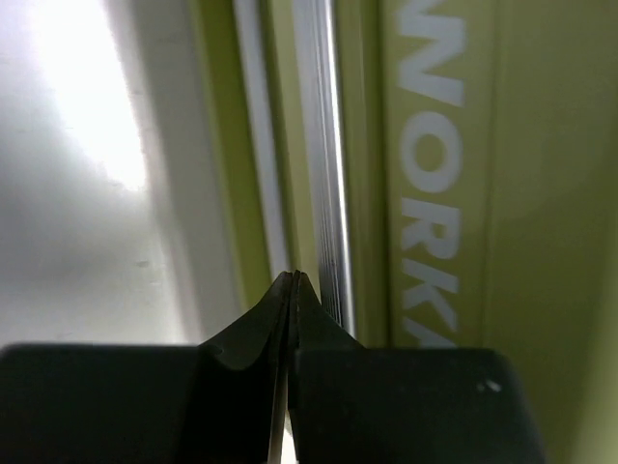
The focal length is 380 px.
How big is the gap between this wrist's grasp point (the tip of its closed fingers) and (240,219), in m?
0.078

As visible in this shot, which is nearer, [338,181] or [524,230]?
[524,230]

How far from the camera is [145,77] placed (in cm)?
19.0

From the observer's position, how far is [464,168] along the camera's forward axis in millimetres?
77

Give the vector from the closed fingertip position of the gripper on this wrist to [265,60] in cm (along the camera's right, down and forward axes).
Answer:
(-1.3, -9.4, 1.6)

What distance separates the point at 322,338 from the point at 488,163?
0.050m

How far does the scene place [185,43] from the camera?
7.74 inches

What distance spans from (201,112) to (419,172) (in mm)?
158

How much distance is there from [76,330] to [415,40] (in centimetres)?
21.1

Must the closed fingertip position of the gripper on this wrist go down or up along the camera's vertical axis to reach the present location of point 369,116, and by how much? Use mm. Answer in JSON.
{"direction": "up", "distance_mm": 47}

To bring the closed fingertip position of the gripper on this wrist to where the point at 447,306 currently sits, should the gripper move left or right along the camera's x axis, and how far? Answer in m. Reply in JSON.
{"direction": "right", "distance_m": 0.040}

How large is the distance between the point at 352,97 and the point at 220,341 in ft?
0.227

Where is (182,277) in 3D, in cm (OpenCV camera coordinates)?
(-7.6, 2.4, 22.5)

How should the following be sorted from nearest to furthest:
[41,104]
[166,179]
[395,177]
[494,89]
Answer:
[494,89] → [395,177] → [41,104] → [166,179]

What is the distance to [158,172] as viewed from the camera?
0.204m

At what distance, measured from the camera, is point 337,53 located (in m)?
0.101

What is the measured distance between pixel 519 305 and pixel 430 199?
0.029 metres

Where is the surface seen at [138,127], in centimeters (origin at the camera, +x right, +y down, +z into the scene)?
(-8.8, -5.7, 19.4)

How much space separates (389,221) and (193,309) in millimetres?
169

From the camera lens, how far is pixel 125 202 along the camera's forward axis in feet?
0.652

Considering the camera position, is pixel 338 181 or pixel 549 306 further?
pixel 338 181

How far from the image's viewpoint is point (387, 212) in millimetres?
101

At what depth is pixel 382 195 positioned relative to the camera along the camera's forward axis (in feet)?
0.334

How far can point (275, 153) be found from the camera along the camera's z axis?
0.592 ft

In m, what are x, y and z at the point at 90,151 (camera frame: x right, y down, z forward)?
(-0.108, -0.043, 0.185)

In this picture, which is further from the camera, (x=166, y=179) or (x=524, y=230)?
(x=166, y=179)

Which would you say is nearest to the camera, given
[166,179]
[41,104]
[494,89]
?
[494,89]
